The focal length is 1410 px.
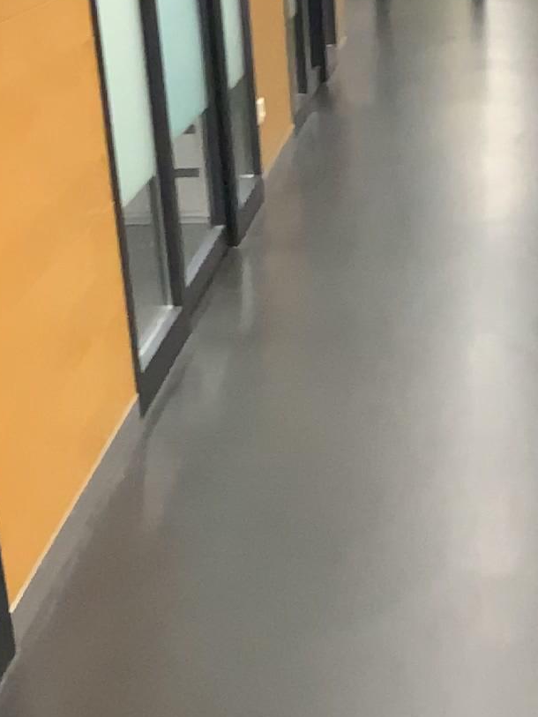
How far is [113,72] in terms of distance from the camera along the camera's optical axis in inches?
143

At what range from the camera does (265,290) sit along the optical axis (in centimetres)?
452

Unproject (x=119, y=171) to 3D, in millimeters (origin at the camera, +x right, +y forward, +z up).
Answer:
(-375, 3614, 473)

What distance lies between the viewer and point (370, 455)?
330 cm

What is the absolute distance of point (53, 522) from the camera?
2870 mm

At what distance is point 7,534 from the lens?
2690 mm

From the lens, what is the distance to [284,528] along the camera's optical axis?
3.00 metres

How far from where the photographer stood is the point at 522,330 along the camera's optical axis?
3983 millimetres

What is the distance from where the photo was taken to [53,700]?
248 cm

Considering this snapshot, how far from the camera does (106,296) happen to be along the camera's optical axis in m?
3.18
